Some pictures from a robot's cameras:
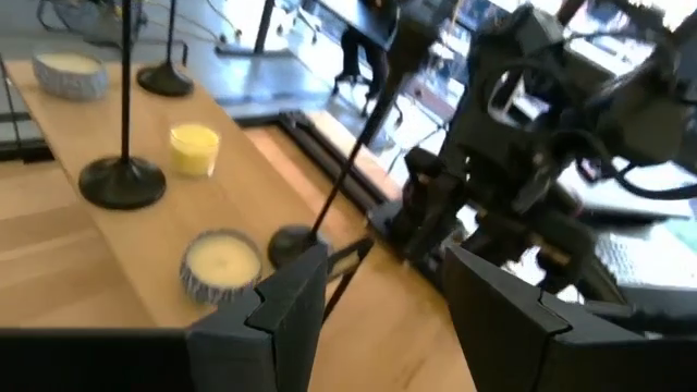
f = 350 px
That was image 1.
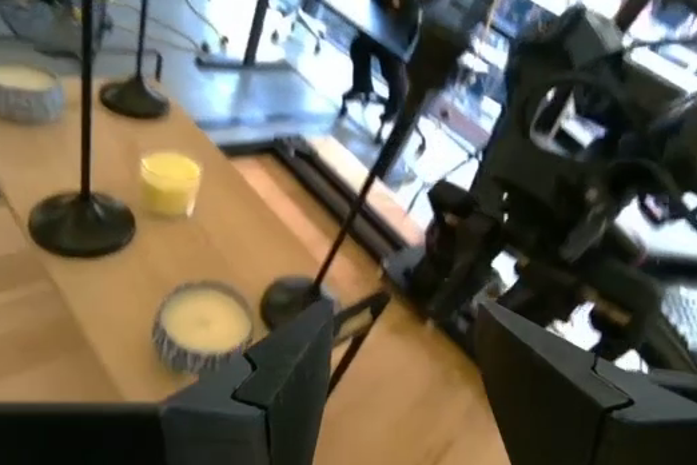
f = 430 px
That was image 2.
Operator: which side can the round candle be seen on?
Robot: Left.
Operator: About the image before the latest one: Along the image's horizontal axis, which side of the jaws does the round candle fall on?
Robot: Left.
